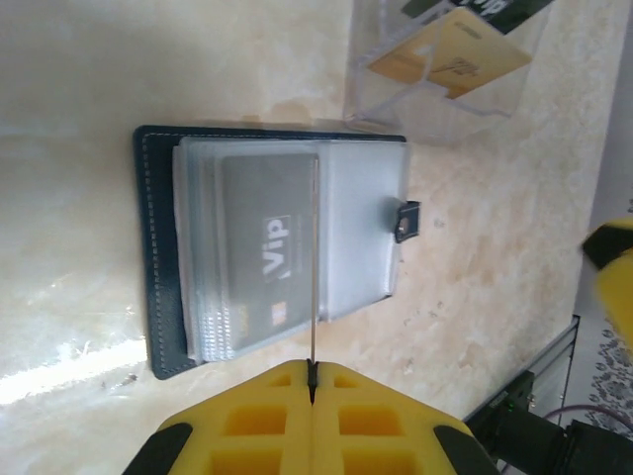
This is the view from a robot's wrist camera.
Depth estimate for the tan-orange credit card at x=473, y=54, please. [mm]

The depth is 208mm.

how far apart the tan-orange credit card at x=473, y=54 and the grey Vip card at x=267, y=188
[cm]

Looks like 13.7cm.

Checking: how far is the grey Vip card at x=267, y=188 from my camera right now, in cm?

It's roughly 17.0cm from the lens.

